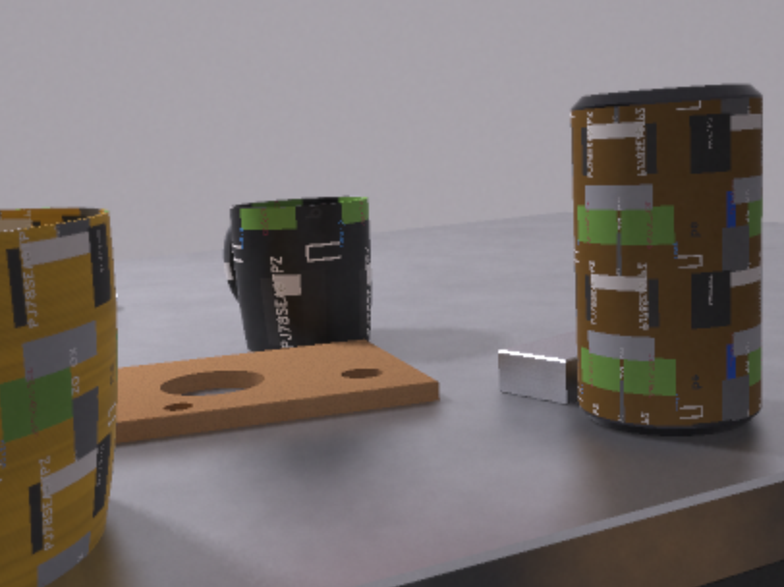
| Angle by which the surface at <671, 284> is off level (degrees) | 90 |
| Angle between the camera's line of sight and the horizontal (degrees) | 9 |
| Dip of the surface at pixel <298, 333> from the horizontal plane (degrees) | 84 |
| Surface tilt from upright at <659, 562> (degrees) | 0 |
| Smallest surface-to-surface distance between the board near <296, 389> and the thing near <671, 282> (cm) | 6.0 |
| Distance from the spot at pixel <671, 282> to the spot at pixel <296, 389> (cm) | 16.2 |
